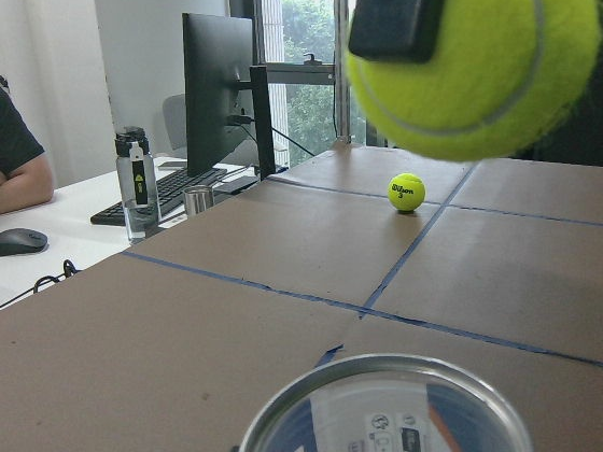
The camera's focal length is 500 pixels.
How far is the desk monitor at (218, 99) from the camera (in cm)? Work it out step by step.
Physical size ~ 31.5 cm
Edge pixels: (217, 16), (219, 160)
Size in pixels = sqrt((219 - 217)**2 + (160 - 16)**2) = 144 px
Distance from the camera = focal length * physical size / size in pixels = 500 * 31.5 / 144 = 109.4 cm
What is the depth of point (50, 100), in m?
2.306
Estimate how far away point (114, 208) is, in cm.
119.9
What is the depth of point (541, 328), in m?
0.561
